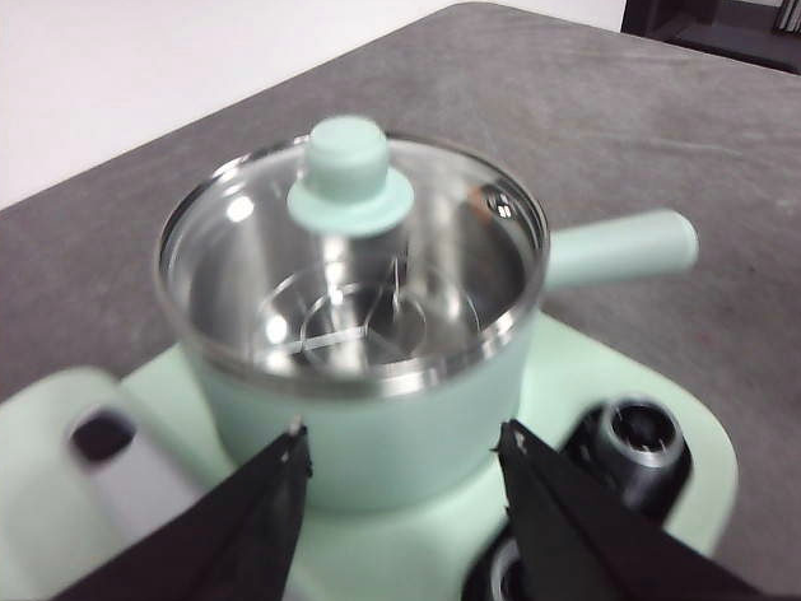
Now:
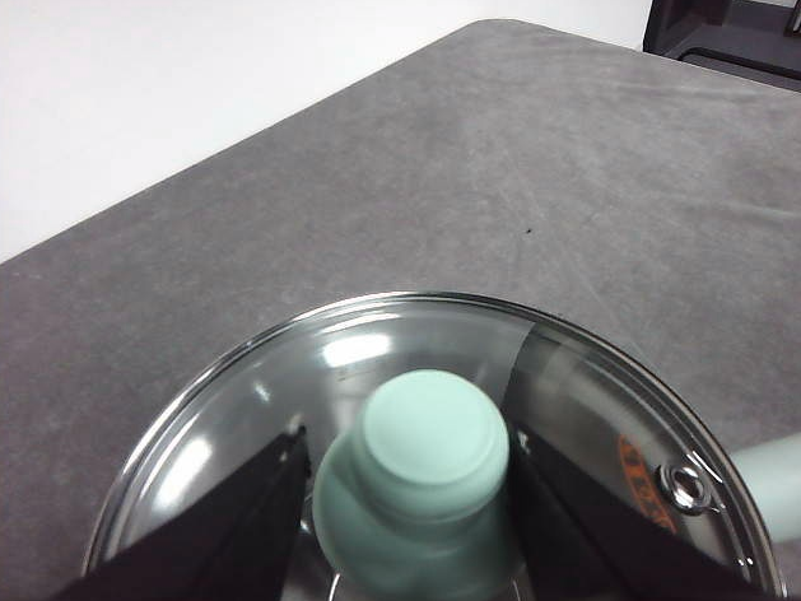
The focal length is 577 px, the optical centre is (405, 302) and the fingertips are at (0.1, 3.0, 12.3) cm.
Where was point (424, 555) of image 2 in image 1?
[351, 211]
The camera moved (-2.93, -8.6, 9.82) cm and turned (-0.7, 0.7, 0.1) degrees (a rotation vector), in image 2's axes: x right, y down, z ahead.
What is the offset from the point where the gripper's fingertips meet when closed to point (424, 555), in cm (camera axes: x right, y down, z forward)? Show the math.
Same point in image 1: (351, 211)
Lens distortion: small
With the camera's turn undone = (351, 211) rotated by (0.7, -0.7, -0.1) degrees = (344, 204)
Parallax in y = 204 - 555 = -351 px
Pixels from centre = 204 - 302 = -98 px
Depth = (focal length · move down - pixels from centre · move ahead) / parallax = (577 · (-8.6) - (-98) · 9.82) / (-351) = (-4962.2 - (-962.36)) / (-351) = -3999.84 / (-351) = 11.4 cm
Right of the camera = (x - centre x) · depth / focal length = (424 - 405) · 11.4 / 577 = 0.4 cm
Down from the camera = (y - centre y) · depth / focal length = (555 - 302) · 11.4 / 577 = 5.0 cm
Offset = (right, down, depth) - fingertips = (0.4, 5.0, 11.4) - (0.1, 3.0, 12.3) = (0.3, 2.0, -0.9) cm
Between the fingers? maybe
